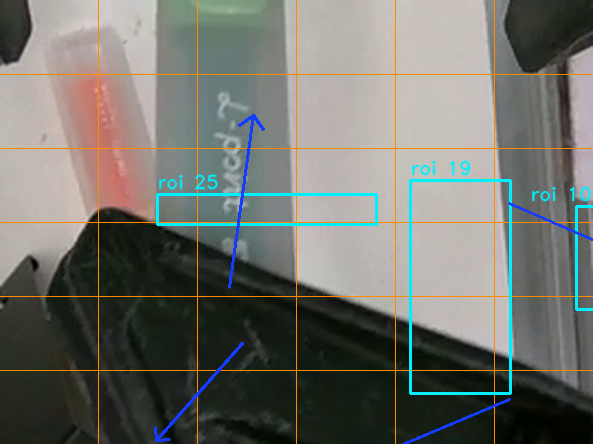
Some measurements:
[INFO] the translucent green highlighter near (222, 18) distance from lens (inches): 5.5
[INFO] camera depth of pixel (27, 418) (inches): 9.8
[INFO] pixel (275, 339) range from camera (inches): 5.1
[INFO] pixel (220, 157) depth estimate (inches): 5.4
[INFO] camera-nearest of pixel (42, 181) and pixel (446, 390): pixel (446, 390)
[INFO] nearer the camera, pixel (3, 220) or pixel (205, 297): pixel (205, 297)
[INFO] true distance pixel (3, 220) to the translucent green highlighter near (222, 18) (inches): 8.7
